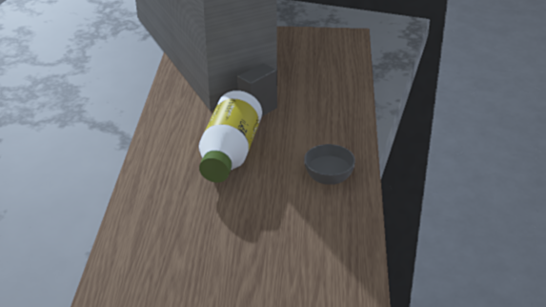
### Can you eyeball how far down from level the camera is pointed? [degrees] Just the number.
37

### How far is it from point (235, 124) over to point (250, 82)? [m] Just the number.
0.071

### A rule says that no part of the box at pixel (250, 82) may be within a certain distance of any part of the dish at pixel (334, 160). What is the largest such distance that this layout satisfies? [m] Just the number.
0.094

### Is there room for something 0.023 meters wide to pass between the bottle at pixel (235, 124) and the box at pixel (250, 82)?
No.

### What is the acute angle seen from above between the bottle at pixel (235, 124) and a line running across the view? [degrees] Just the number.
78

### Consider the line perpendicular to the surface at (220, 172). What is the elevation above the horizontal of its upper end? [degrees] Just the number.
0

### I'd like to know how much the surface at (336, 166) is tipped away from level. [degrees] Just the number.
0

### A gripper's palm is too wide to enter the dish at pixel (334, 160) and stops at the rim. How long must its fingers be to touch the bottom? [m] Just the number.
0.012

